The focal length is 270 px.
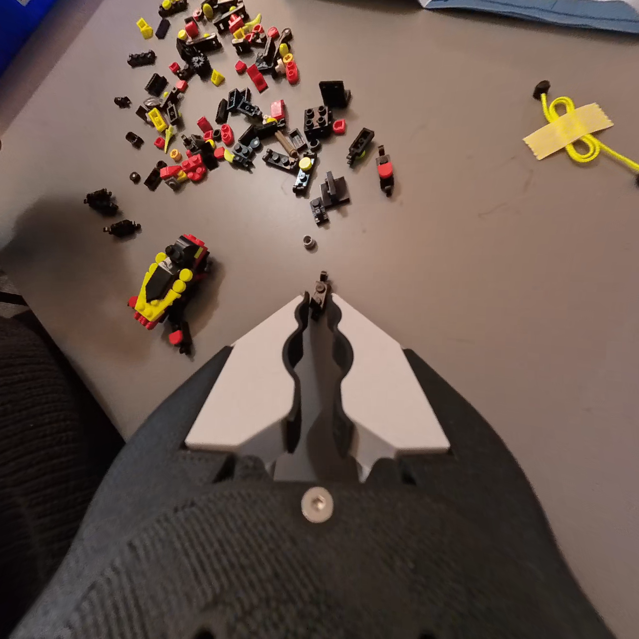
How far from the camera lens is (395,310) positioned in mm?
146

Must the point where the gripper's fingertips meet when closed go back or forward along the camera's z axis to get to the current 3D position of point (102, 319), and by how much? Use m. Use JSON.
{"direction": "forward", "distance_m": 0.052}

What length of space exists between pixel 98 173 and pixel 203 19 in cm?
16.3

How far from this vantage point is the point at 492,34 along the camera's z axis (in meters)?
0.157

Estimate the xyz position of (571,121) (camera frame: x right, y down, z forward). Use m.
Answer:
(0.126, -0.099, 0.134)

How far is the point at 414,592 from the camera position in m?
0.040

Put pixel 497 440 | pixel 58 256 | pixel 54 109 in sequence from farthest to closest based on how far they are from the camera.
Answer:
pixel 54 109, pixel 58 256, pixel 497 440

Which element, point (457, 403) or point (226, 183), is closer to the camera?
point (457, 403)

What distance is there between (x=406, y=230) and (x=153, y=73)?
0.900 feet

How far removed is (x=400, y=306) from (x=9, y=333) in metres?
0.265

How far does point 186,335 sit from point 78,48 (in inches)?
13.99

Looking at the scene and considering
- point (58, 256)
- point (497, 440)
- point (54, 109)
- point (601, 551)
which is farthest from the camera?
point (54, 109)

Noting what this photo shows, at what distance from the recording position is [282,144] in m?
0.181

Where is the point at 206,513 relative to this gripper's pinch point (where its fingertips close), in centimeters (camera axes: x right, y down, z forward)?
(-2.0, 5.0, -10.4)

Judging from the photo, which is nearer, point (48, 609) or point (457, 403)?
point (48, 609)

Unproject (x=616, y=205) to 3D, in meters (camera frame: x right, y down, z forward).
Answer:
(0.139, -0.053, 0.125)

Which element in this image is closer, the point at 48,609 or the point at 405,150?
the point at 48,609

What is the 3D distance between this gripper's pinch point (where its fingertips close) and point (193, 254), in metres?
0.085

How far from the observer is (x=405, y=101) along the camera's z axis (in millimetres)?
166

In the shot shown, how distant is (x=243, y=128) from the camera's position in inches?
7.83

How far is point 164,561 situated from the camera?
0.043m

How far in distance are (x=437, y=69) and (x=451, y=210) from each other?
9.4 centimetres

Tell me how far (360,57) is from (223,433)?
0.240 m

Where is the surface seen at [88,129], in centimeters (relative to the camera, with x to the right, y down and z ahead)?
(-21.8, -17.9, 25.2)

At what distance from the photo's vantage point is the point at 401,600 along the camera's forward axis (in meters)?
0.039

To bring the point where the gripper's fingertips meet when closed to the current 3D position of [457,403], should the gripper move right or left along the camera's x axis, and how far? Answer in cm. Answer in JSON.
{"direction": "right", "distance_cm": 3.8}

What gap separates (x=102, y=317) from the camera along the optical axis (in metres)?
0.205
